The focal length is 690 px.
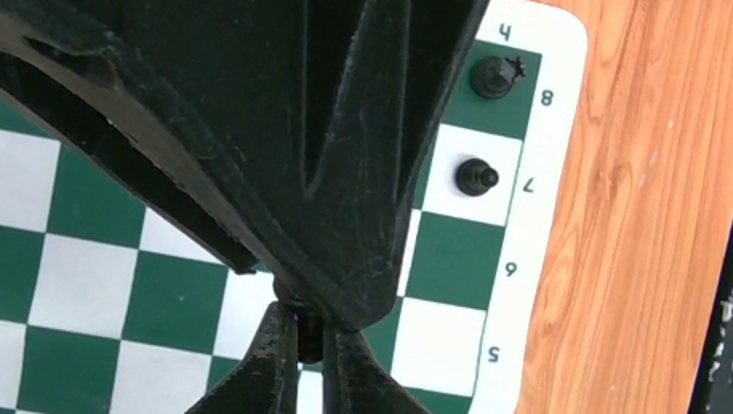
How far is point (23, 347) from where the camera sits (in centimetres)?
26.6

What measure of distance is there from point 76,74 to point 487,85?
0.238m

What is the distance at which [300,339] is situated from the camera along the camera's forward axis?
11.8 centimetres

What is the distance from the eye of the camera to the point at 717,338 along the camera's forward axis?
32.2cm

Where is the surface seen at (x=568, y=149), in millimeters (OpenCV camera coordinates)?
(86, -24, 305)

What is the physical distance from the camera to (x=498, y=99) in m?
0.297

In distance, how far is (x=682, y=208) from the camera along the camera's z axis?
315 millimetres

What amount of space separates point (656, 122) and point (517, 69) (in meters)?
0.079

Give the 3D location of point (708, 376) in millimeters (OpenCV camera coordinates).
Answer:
(155, 78, 323)

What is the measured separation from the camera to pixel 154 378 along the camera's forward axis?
27.5 cm

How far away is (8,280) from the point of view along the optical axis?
0.868 feet

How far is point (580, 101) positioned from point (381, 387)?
23.6 cm

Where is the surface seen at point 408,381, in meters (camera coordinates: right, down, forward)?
(0.017, 0.074, 0.292)

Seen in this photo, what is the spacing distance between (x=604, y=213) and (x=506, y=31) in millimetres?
89

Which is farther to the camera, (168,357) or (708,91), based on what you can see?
(708,91)

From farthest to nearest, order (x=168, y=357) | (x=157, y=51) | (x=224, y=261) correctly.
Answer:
1. (x=168, y=357)
2. (x=224, y=261)
3. (x=157, y=51)

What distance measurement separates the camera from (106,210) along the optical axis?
27.1 centimetres

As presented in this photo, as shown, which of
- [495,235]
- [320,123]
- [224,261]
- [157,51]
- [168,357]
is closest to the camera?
[157,51]

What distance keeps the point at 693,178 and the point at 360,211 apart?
9.88 inches

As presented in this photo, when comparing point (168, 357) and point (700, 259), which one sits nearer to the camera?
point (168, 357)

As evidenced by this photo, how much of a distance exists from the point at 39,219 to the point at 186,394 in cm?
9.2

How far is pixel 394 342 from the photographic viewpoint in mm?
292

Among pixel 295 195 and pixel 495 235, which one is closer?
pixel 295 195
